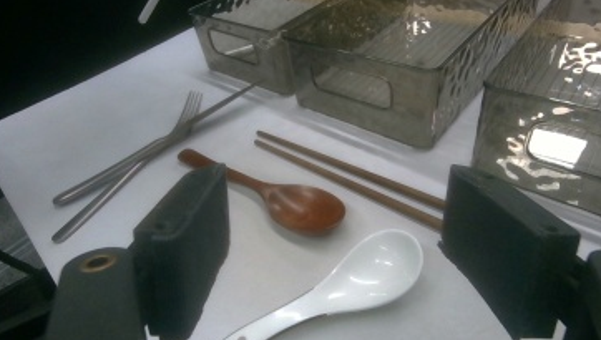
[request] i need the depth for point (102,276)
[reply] approx. 0.062m
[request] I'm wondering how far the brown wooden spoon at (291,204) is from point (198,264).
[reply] approx. 0.184m
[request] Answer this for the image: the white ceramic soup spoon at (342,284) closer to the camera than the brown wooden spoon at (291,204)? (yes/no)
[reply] yes
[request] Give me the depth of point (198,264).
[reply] approx. 0.076m
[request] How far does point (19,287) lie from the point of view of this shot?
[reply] approx. 0.410m
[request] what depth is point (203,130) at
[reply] approx. 0.379m
